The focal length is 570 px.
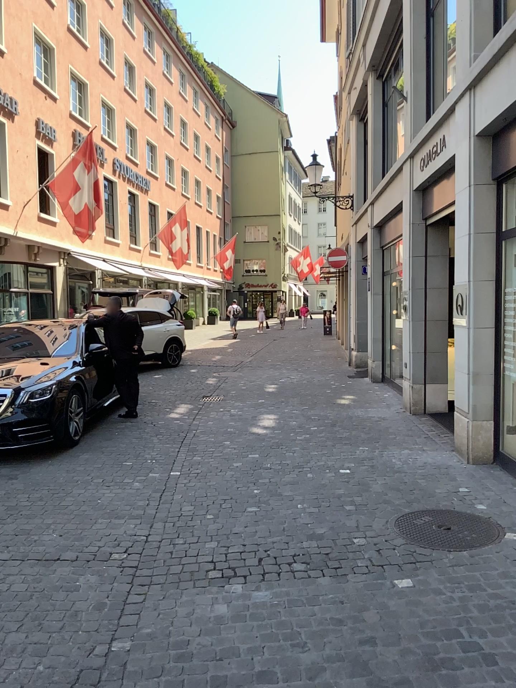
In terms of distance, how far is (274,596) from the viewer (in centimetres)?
310

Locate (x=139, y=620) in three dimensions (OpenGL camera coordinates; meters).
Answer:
(-0.61, -1.42, -2.91)

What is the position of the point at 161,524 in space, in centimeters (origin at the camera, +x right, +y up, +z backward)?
(-71, -132, -414)

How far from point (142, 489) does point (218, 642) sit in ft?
7.58

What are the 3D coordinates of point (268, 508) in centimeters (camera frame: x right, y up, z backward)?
(7, -128, -441)

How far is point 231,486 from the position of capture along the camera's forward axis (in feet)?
16.1

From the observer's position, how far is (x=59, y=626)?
9.42ft

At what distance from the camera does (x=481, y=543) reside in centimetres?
368

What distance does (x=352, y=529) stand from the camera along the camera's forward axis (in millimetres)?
3982

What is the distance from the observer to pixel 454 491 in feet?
15.2

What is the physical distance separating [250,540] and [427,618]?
1338mm

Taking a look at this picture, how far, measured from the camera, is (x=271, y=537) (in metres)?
3.88

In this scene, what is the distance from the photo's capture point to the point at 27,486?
16.1ft

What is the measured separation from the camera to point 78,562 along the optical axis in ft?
11.7
